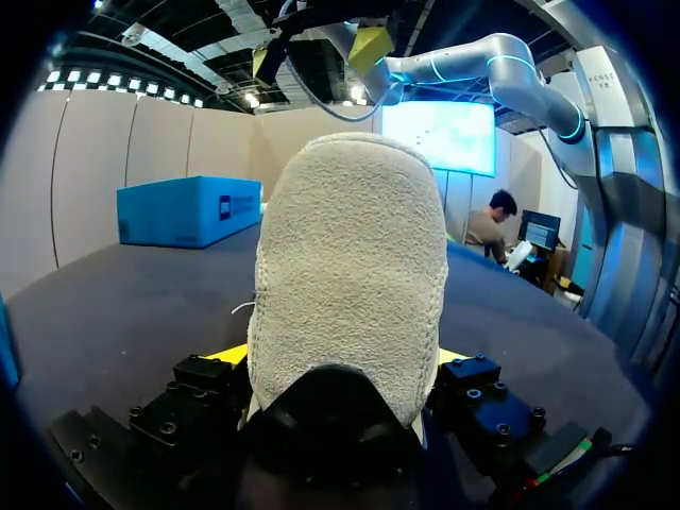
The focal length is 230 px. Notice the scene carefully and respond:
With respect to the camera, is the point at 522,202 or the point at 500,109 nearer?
the point at 522,202

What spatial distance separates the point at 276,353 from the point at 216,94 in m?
5.880

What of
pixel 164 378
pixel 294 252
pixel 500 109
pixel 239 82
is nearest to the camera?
pixel 294 252

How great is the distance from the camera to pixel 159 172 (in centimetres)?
158.6

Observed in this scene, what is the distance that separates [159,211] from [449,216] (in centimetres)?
228.4

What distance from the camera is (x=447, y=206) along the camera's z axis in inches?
80.10

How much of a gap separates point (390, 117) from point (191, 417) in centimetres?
225.7

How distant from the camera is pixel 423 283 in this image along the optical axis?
0.063 metres

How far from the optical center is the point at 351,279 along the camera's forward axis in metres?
0.062

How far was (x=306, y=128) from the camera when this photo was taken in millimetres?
2192

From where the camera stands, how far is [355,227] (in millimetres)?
64

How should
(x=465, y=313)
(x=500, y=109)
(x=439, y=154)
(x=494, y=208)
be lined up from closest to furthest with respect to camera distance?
(x=465, y=313)
(x=494, y=208)
(x=439, y=154)
(x=500, y=109)

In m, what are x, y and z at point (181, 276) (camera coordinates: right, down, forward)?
(-0.212, 0.022, 0.250)

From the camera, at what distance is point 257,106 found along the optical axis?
4197 mm

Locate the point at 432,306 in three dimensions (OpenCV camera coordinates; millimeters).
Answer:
(29, 14, 62)

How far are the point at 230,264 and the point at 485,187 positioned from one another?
7.913ft

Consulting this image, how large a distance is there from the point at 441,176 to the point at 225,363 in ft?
7.727

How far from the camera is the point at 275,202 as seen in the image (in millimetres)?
69

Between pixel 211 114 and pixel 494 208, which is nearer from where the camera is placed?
pixel 494 208

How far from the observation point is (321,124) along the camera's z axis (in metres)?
2.149

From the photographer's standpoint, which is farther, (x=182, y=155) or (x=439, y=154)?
(x=182, y=155)

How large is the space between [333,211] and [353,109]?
2560mm

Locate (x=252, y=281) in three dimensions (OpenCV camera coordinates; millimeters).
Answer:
(-107, 26, 267)
